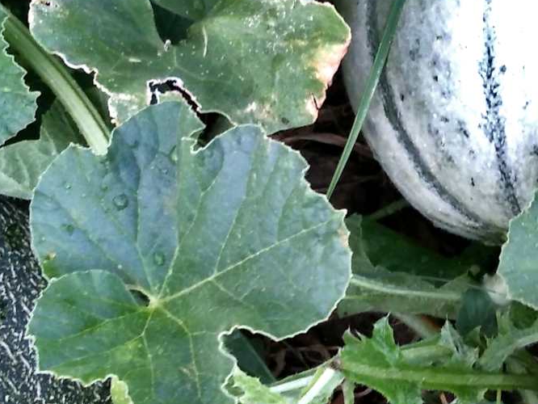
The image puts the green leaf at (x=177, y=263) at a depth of 570 millimeters.
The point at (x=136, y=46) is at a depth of 600 millimeters.
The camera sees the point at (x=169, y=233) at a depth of 572 millimeters.
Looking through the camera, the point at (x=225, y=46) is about 600 millimeters away.
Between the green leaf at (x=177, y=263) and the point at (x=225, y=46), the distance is 72 millimeters.
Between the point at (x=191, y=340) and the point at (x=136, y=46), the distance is 94 millimeters.
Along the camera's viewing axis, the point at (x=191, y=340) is 563 millimeters out.
